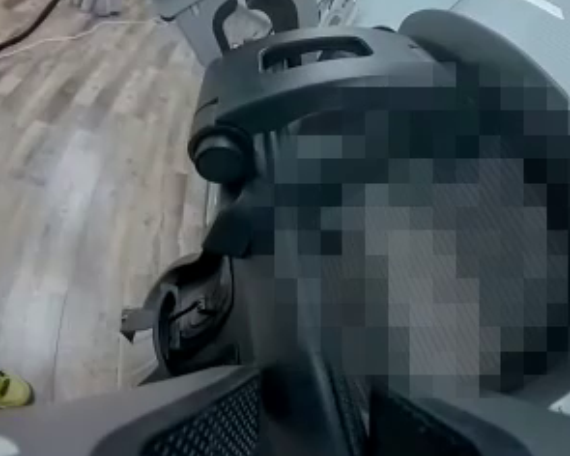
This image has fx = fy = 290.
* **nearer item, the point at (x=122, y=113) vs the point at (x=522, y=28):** The point at (x=522, y=28)
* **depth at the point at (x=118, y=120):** 1.37 meters
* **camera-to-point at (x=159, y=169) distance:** 1.37 meters
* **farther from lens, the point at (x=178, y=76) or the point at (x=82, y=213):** The point at (x=178, y=76)
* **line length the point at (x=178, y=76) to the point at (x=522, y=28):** 2.07 meters
